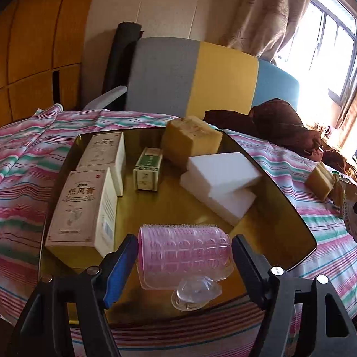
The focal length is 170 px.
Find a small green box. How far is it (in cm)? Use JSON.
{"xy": [148, 169], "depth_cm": 20.9}
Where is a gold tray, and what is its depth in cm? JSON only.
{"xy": [166, 208], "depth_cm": 21.6}
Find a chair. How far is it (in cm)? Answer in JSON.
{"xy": [202, 78], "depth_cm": 81.0}
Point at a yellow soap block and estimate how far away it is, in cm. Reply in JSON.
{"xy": [191, 141], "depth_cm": 22.5}
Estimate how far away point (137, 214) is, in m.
0.20
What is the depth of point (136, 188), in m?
0.22
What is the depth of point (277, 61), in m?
0.81
